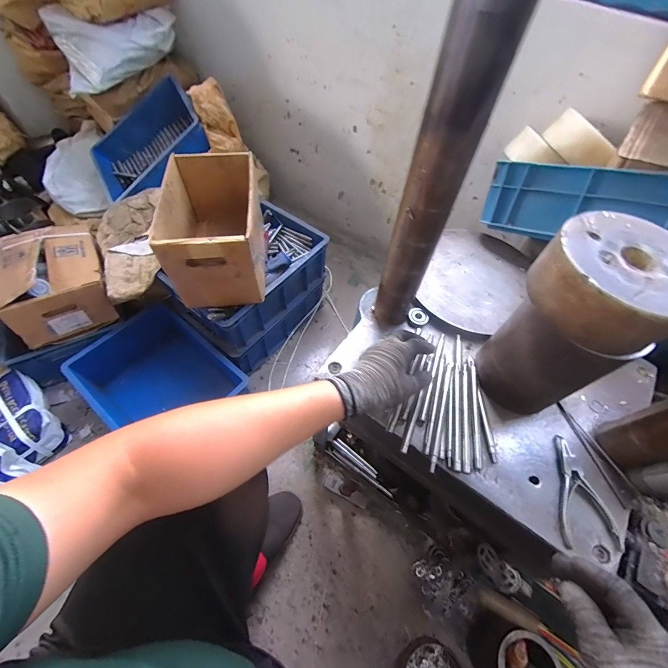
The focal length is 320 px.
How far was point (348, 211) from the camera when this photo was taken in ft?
4.065

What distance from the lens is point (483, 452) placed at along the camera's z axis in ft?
1.491

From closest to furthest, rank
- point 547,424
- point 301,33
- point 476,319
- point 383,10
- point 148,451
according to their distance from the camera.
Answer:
point 148,451 → point 547,424 → point 476,319 → point 383,10 → point 301,33

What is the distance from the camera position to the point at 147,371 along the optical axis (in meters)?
0.926

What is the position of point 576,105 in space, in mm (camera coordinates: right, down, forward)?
(520, -491, 685)

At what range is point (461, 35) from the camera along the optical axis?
0.260 m

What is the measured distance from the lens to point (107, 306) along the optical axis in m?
0.841

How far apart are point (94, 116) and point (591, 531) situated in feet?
5.934

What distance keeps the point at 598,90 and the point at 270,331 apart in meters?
0.917

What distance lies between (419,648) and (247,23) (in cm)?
172.0

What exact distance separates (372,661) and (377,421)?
56.7 cm

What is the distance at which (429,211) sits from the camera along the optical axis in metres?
0.386

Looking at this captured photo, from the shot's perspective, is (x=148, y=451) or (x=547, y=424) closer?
(x=148, y=451)

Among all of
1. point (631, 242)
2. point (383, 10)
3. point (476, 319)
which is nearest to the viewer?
point (631, 242)

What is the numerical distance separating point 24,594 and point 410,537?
778mm

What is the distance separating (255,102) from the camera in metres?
1.133

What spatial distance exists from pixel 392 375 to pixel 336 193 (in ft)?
3.274

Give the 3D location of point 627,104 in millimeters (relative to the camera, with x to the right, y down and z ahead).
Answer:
(596, -467, 649)

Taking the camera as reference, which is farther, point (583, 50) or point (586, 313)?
point (583, 50)

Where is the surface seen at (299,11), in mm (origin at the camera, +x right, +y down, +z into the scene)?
(-93, -875, 866)

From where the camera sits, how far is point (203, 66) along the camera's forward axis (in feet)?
3.758

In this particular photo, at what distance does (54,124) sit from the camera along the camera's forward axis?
1.320m

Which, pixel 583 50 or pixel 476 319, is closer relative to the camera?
pixel 476 319
